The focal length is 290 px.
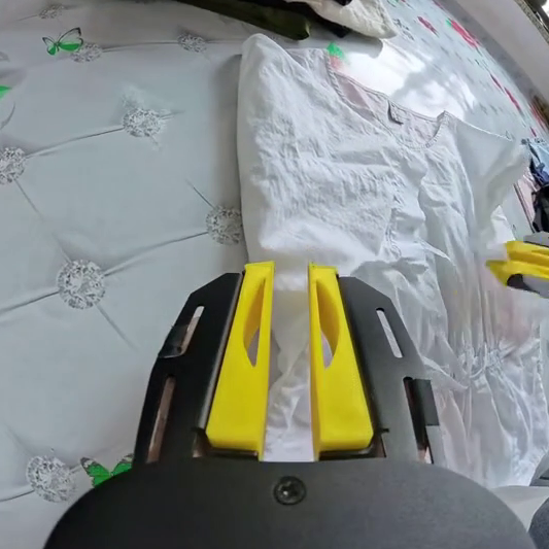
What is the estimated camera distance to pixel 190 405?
6.9 centimetres

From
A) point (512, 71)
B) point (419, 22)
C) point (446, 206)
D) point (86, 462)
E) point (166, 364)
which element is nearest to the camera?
point (166, 364)

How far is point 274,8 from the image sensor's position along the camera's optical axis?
1.033 feet

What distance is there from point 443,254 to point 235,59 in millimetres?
343

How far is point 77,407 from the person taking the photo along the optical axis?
163 mm

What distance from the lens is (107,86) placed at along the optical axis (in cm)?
22.0

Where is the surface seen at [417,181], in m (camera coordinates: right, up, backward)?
(0.180, 0.118, -0.326)

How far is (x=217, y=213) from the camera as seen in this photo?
238mm

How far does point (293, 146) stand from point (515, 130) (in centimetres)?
105.5

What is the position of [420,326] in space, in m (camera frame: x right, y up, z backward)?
(0.146, -0.052, -0.264)

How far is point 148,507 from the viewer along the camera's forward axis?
0.043 meters

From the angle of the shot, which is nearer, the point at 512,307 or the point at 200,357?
the point at 200,357

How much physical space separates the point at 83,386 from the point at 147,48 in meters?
0.334

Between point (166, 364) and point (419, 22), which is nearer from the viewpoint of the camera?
point (166, 364)

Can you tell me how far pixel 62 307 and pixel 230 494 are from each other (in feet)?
0.635

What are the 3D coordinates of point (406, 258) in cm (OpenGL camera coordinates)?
(13.3, 1.7, -27.3)

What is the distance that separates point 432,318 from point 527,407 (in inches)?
13.05

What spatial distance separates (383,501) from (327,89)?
363 mm

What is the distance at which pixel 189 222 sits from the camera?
0.744 feet

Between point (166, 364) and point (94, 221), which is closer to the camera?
point (166, 364)

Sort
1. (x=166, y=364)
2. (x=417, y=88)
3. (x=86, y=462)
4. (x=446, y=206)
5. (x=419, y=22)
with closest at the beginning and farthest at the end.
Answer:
(x=166, y=364)
(x=86, y=462)
(x=446, y=206)
(x=417, y=88)
(x=419, y=22)

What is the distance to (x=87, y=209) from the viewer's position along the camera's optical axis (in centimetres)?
19.6

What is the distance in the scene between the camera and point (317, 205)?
0.245 metres
